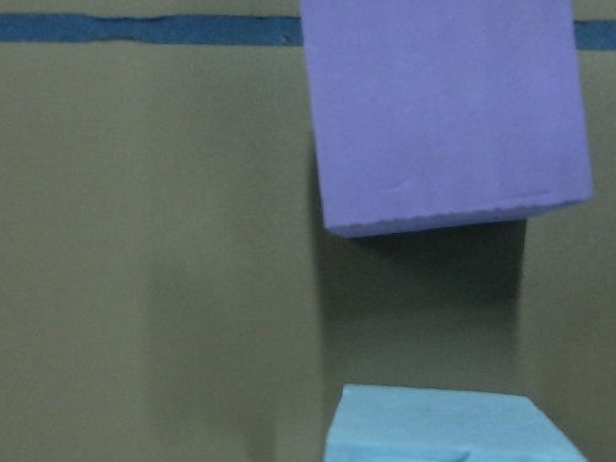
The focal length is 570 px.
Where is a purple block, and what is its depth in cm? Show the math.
Location: (442, 56)
Edges: (312, 102), (577, 73)
Span in the image = √((577 - 312)² + (102 - 73)²) = 267 px
Real span ≈ 5.8 cm
Distance = focal length × real span / span in the image = 570 × 5.8 / 267 = 12.4 cm
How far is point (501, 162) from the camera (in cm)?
12.3
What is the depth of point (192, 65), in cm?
18.5
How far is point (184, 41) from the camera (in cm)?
18.5
